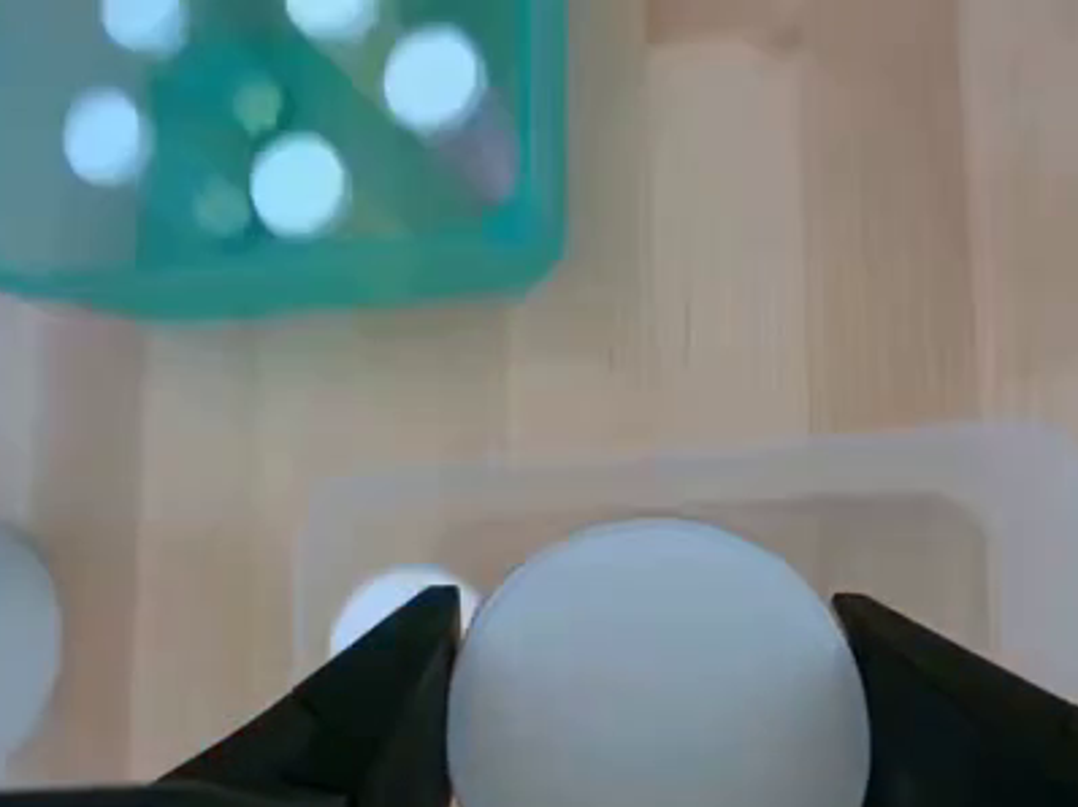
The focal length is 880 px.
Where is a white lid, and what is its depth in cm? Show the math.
Location: (434, 77)
Edges: (385, 79), (486, 79)
Span in pixels = 486 − 385 = 101 px
Real span ≈ 2.9 cm
Depth = focal length × real span / span in pixels = 880 × 2.9 / 101 = 25.3 cm
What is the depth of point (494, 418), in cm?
29.5
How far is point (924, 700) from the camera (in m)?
0.082
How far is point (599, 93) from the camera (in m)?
0.300
